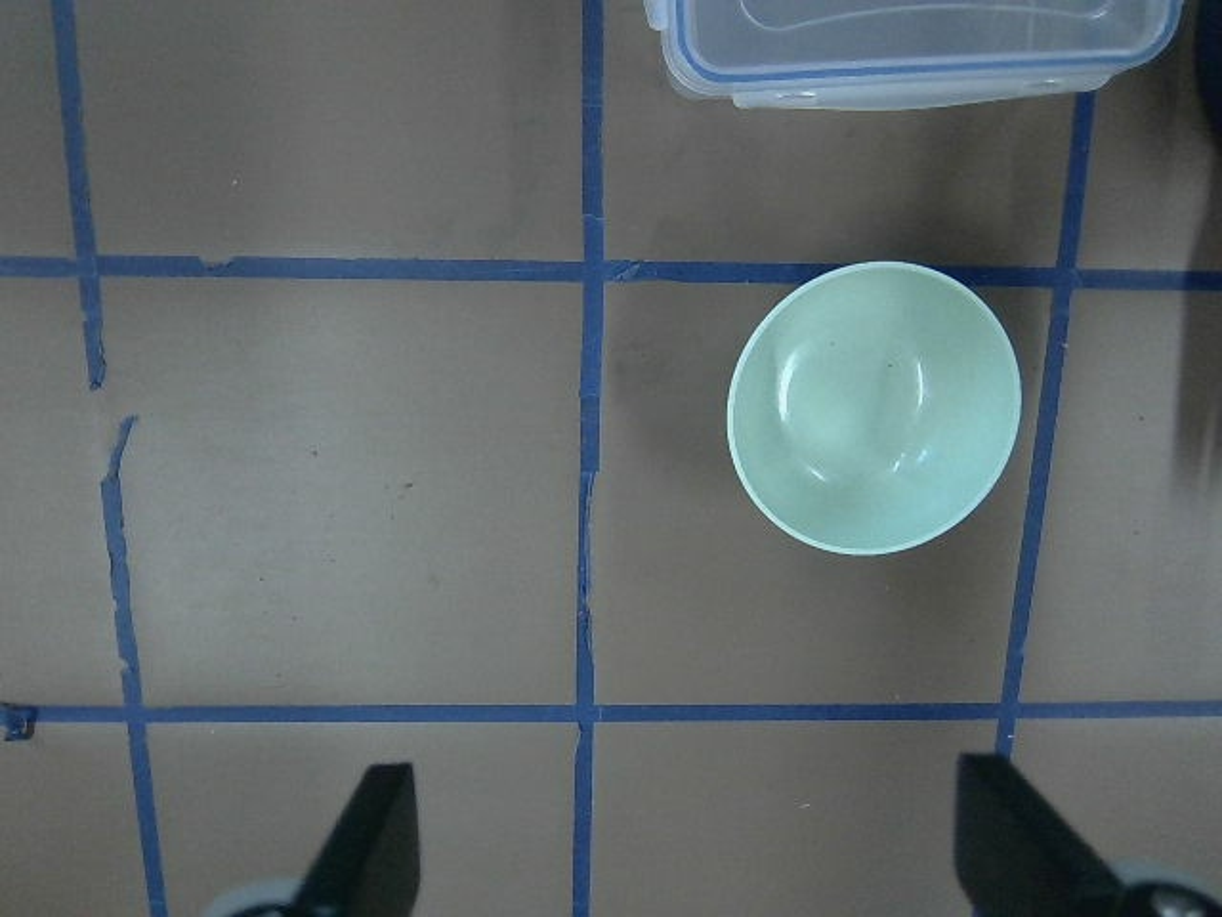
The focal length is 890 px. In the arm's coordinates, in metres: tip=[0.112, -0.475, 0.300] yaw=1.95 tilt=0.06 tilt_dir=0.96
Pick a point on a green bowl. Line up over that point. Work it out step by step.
Green bowl: pixel (875, 392)
Going straight down, the gripper lands at: (619, 475)
Offset right in the picture ≈ 0.130 m
Offset up in the picture ≈ 0.041 m
Picture right, in the arm's axes = (cos(yaw), sin(yaw)) = (cos(1.95), sin(1.95)) = (-0.370, 0.929)
Picture up, in the arm's axes = (-sin(yaw), cos(yaw)) = (-0.929, -0.370)
Move = offset right * picture right + offset up * picture up = 0.130 * (-0.370, 0.929) + 0.041 * (-0.929, -0.370) = (-0.086, 0.106) m
Goal = tip + move = (0.112, -0.475) + (-0.086, 0.106) = (0.026, -0.369) m
Length of the move = sqrt((-0.086)^2 + 0.106^2) = 0.136 m
Already lined up (within 0.02 m)? 0.136 >= 0.02, so no
